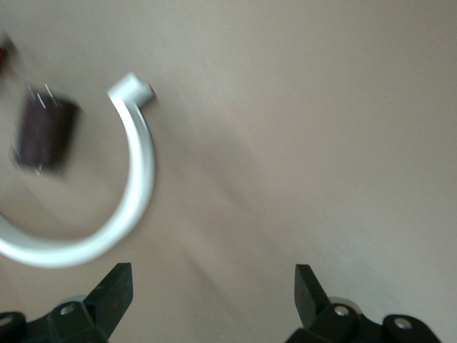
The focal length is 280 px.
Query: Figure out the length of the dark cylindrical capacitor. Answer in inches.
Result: approximately 2.4 inches
